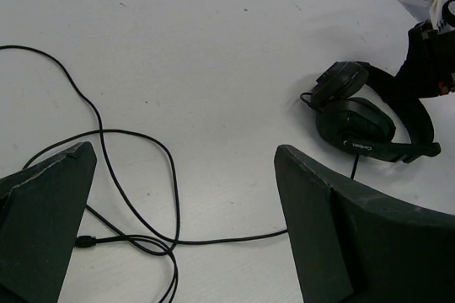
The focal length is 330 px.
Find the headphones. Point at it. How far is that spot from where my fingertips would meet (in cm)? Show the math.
Where the fingertips would meet: pixel (183, 151), depth ≈ 14.9 cm
Headphones: pixel (350, 123), depth ≈ 41.5 cm
Ahead = object depth - fingertip depth = 41.5 - 14.9 = 26.6 cm
Right of the fingertips ≈ 20.1 cm
Down from the fingertips ≈ -0.5 cm
Distance = sqrt(ahead^2 + right^2 + down^2) = sqrt(26.6^2 + 20.1^2 + (-0.5)^2) = 33.3 cm
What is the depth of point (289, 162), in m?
0.129
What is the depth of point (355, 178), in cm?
43.8
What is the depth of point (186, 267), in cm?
32.9
